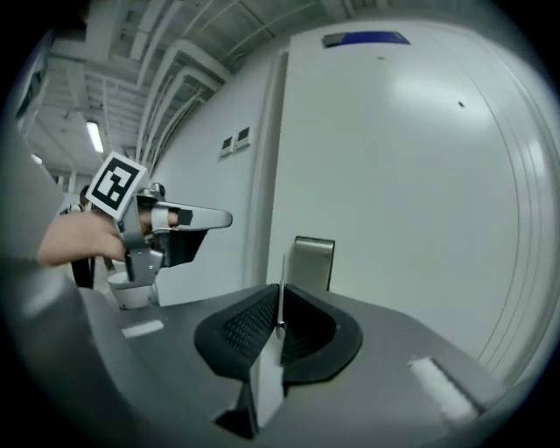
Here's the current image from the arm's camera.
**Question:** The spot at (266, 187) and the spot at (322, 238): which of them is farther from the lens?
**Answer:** the spot at (266, 187)

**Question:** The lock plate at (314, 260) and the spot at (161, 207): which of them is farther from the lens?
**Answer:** the lock plate at (314, 260)

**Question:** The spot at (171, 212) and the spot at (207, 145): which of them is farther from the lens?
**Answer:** the spot at (207, 145)

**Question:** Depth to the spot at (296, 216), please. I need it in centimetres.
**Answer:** 24.2 cm

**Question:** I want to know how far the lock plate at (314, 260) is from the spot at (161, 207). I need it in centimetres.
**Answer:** 22.6 cm

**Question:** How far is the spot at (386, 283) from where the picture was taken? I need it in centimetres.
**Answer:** 16.5 cm

